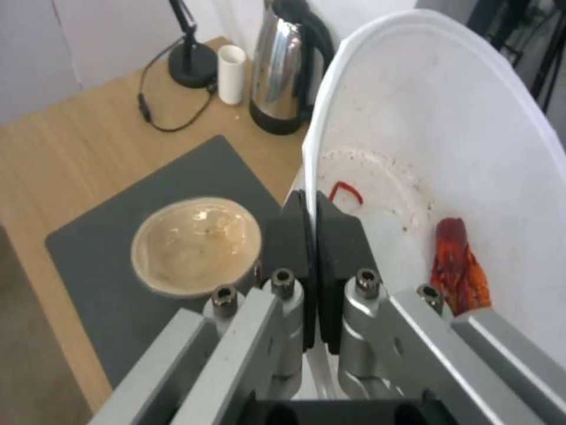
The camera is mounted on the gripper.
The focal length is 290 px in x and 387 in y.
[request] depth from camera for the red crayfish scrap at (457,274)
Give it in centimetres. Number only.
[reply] 20.5
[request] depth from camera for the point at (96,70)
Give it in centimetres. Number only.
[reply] 108.8
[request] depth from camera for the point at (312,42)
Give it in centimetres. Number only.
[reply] 63.0
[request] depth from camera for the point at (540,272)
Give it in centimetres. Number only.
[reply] 19.1
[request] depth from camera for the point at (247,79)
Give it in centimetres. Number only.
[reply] 83.0
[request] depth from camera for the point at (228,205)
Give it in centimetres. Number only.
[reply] 54.1
